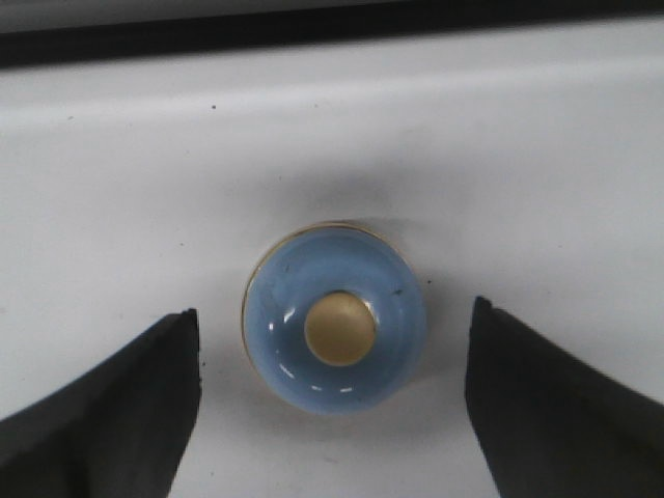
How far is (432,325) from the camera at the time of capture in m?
0.19

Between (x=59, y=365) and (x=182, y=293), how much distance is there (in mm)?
48

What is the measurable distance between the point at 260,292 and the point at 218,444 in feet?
0.22

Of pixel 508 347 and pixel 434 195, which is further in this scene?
pixel 434 195

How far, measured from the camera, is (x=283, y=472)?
0.596ft

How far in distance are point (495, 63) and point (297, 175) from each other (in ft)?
0.29

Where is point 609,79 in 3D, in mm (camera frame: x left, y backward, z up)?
(-107, -198, 57)

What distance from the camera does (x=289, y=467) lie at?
182 millimetres

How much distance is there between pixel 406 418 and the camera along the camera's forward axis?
18.5 centimetres

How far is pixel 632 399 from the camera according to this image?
0.246ft

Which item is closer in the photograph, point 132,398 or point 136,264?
point 132,398

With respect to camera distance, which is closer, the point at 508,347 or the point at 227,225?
the point at 508,347

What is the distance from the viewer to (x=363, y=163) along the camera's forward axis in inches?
7.53

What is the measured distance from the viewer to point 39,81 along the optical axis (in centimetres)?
18.7

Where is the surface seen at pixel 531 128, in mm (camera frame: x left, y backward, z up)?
(-76, -195, 37)

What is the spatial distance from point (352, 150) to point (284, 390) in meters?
0.09

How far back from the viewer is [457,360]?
188mm

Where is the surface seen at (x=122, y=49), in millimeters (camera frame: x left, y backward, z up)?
(78, -190, 66)

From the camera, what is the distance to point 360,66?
194mm

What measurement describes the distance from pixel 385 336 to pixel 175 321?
65 mm

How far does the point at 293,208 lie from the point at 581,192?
109mm
